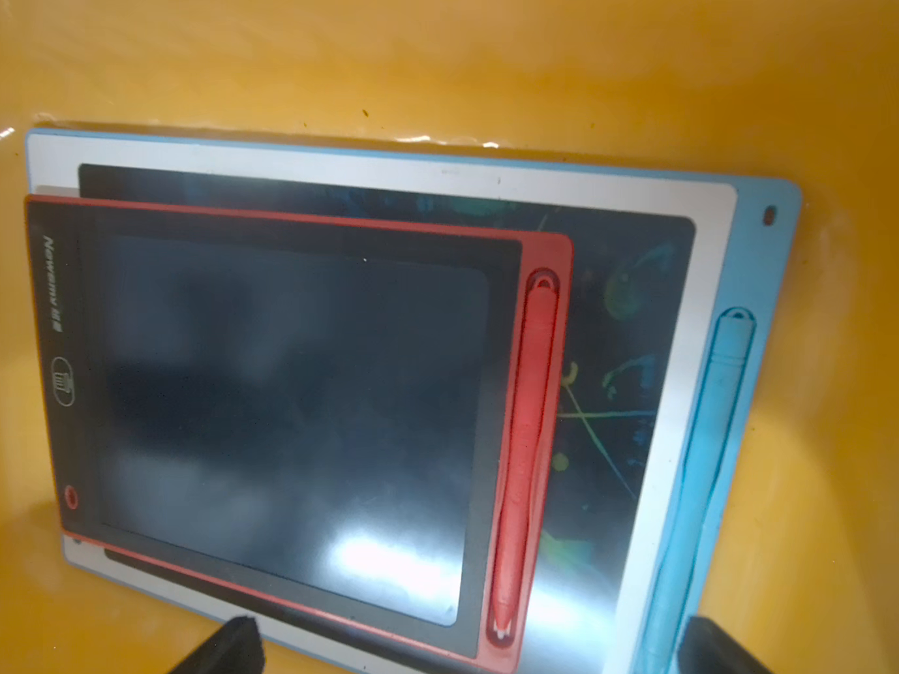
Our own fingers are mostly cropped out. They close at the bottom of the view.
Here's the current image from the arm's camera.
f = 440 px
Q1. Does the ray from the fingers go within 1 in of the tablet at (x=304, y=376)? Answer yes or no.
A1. no

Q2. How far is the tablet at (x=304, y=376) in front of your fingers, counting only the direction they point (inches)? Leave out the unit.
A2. 2.7

